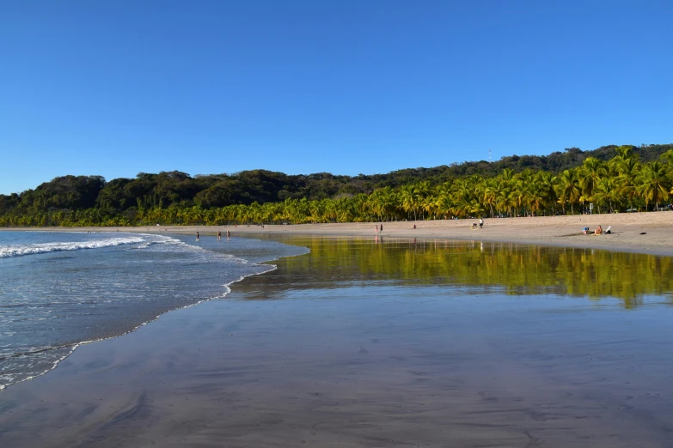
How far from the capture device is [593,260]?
69.4ft

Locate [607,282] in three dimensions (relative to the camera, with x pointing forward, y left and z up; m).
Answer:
(14.14, -7.43, -1.62)

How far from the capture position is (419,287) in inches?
575

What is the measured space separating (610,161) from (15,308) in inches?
3159

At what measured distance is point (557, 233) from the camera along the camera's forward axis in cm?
4384

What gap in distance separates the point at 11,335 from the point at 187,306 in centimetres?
371

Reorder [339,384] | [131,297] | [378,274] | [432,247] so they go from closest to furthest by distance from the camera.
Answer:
[339,384] → [131,297] → [378,274] → [432,247]

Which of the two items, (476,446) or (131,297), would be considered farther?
(131,297)

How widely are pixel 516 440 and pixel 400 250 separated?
2861cm

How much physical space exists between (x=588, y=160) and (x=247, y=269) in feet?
232

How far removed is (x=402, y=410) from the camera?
513 cm

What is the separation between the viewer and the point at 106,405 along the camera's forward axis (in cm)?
547

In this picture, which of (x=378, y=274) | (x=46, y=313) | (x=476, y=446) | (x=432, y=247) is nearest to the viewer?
(x=476, y=446)

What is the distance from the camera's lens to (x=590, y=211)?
254 feet

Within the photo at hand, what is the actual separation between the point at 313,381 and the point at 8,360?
4.61 meters

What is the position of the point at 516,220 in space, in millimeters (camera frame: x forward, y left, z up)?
(64438, -22568, 484)

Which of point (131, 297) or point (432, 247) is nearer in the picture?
point (131, 297)

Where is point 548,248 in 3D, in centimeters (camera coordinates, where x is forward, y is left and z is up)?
(3005, -1238, -143)

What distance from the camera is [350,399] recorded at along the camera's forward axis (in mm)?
5500

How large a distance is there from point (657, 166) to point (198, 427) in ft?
234

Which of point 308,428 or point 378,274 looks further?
point 378,274

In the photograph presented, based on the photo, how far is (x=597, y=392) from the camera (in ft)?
18.0

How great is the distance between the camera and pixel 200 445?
14.6 ft
